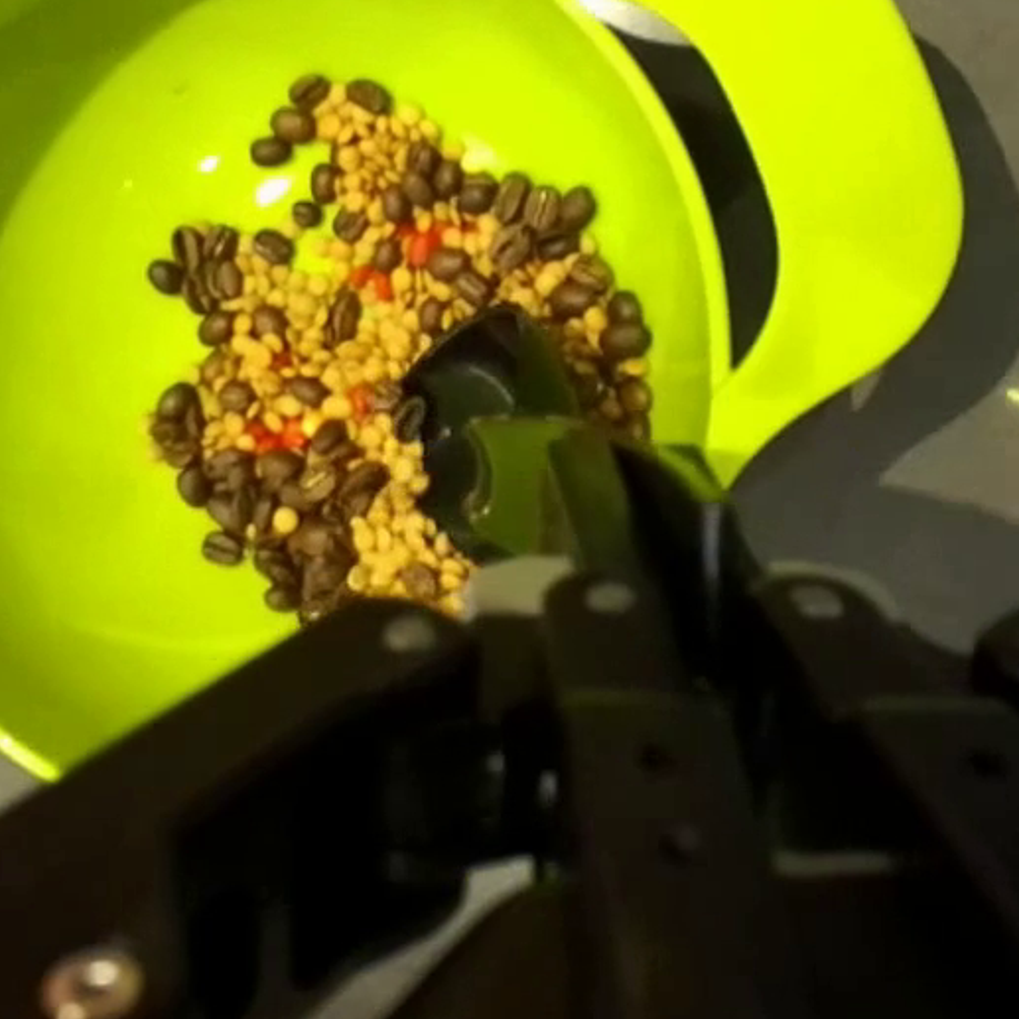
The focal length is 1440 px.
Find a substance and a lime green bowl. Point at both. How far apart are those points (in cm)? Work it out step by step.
Substance: at (282, 434), depth ≈ 34.9 cm
Lime green bowl: at (71, 79), depth ≈ 33.1 cm
Offset in the image plane ≈ 9.4 cm
Depth offset = 34.9 − 33.1 = 1.8 cm
Total distance = √(offset in the image plane² + depth offset²) = √(9.4² + 1.8²) = 9.6 cm
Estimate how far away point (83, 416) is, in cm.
35.9
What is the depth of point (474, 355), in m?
0.279
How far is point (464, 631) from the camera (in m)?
0.121
